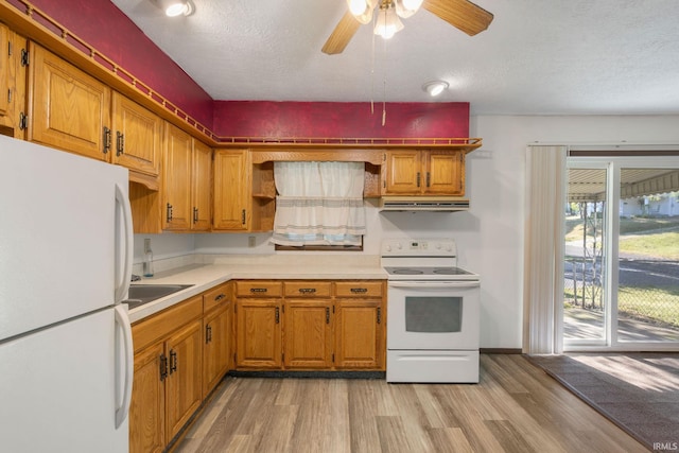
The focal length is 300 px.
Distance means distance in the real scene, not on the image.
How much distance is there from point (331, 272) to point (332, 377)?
90 centimetres

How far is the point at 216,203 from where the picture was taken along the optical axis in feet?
9.17

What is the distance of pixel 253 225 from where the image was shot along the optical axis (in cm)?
288

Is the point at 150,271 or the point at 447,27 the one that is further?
the point at 150,271

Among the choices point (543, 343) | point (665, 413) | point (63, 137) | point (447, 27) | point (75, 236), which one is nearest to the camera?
point (75, 236)

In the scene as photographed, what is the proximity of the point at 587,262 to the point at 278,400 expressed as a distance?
3.45 meters

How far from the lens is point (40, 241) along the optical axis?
81 centimetres

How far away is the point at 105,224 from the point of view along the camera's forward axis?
1.03 m

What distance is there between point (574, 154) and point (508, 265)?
138 cm

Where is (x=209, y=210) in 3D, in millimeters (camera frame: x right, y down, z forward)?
(-1179, -144, 2752)

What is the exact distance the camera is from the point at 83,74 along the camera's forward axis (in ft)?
4.59

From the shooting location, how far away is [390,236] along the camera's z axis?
3.18 meters

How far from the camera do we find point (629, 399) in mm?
2324

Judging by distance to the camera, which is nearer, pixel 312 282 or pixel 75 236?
pixel 75 236

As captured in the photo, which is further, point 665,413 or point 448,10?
point 665,413

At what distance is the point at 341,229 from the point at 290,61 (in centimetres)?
157

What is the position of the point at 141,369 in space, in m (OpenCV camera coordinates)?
(-0.96, 0.69, 1.47)

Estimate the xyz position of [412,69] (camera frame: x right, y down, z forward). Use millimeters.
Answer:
(558, -1205, 2328)

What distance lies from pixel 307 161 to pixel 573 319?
3.37m

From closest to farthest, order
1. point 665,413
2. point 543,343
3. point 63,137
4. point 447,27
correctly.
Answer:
1. point 63,137
2. point 447,27
3. point 665,413
4. point 543,343

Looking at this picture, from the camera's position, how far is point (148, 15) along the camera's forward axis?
5.89 feet

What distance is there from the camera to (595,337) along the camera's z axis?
10.8 ft

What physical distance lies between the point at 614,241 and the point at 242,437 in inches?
155
